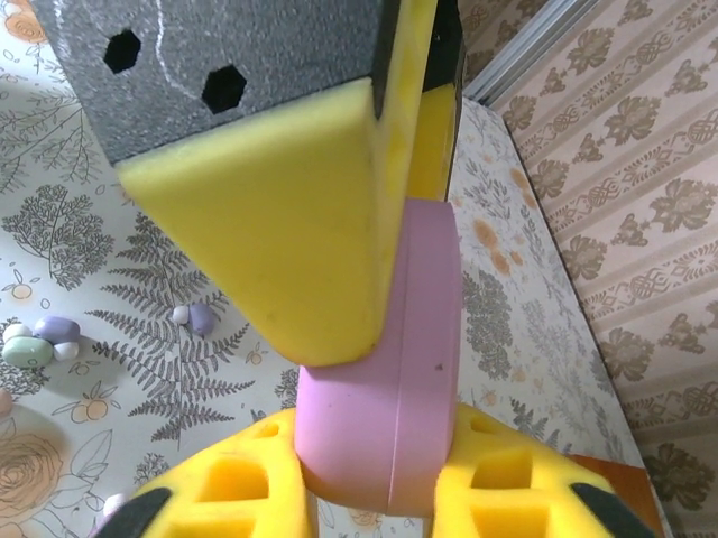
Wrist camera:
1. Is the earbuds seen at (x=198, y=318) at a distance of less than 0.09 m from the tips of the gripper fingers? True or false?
False.
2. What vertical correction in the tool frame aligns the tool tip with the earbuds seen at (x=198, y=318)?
Down: 0.080 m.
